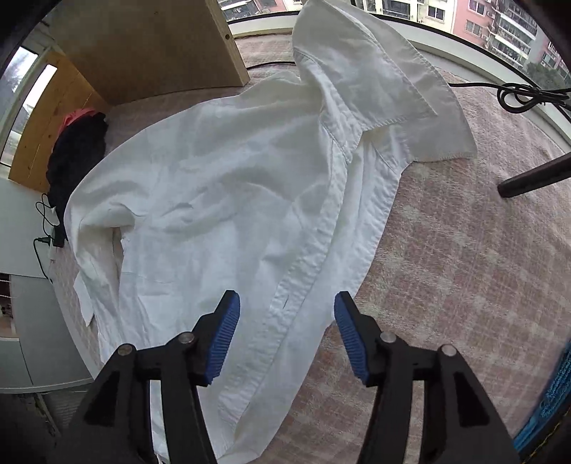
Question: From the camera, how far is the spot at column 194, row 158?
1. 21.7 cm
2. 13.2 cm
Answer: 1

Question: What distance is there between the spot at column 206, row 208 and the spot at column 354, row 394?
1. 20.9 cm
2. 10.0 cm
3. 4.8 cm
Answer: 1

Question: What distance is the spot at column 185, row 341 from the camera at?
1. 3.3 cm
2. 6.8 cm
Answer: 2

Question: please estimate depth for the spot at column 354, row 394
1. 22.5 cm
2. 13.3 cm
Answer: 2

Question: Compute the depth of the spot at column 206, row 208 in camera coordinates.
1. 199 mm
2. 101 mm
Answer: 1

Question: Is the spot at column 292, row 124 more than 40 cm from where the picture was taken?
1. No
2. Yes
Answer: 1

